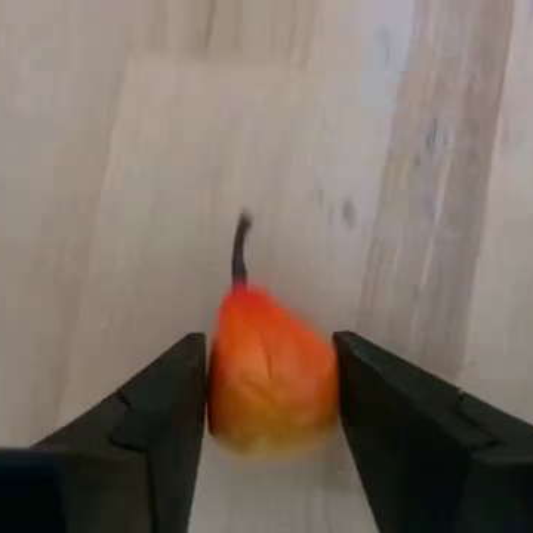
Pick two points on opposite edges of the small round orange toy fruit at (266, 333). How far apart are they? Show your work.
Real size ≈ 2.2 cm
Opposite edges: (215, 332), (318, 336)
Apparent size = sqrt((318 - 215)^2 + (336 - 332)^2) = 103 px
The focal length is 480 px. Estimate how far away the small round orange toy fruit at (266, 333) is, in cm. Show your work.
Distance = focal length * real size / apparent size = 480 * 2.2 / 103 = 10.3 cm
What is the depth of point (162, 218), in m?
0.122
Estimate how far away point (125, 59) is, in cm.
12.6
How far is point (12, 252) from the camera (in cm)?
12.6
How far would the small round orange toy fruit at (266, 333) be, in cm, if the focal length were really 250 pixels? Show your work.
Distance = focal length * real size / apparent size = 250 * 2.2 / 103 = 5.3 cm
